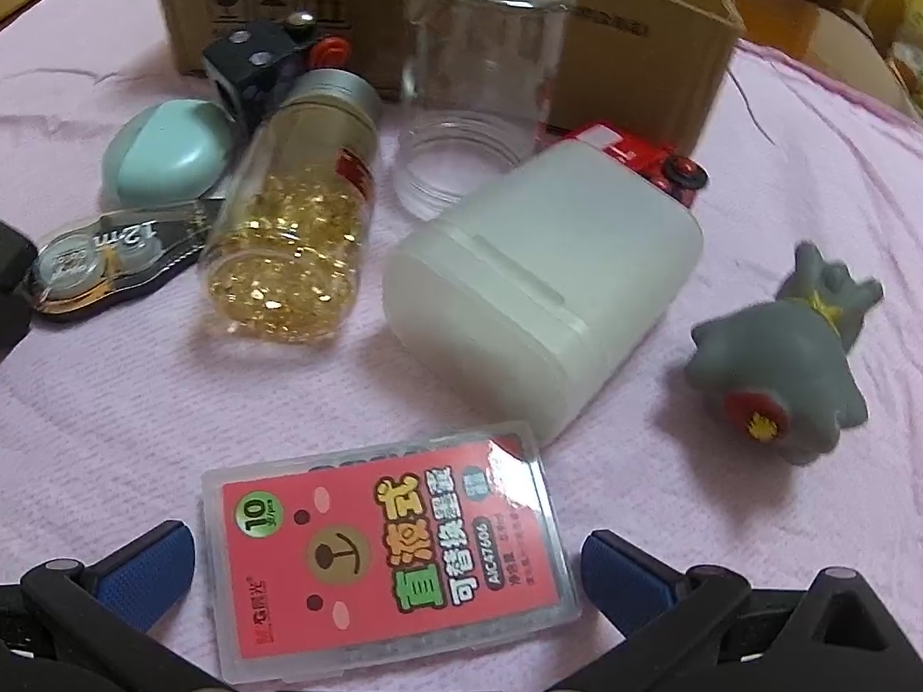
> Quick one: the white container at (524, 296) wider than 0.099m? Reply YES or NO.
NO
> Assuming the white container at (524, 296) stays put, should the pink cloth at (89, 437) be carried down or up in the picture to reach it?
up
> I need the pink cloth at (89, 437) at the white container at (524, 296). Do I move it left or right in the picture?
right
